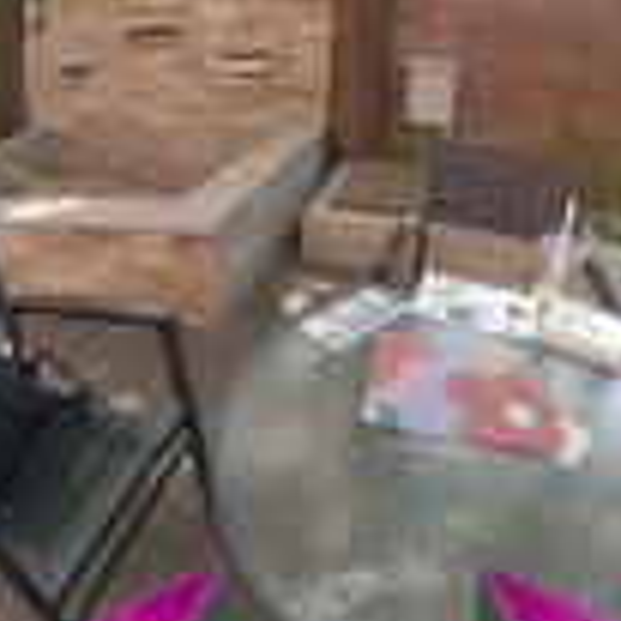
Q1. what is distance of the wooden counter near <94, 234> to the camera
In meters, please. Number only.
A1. no wooden counter in this image

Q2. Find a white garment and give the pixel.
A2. not in this picture

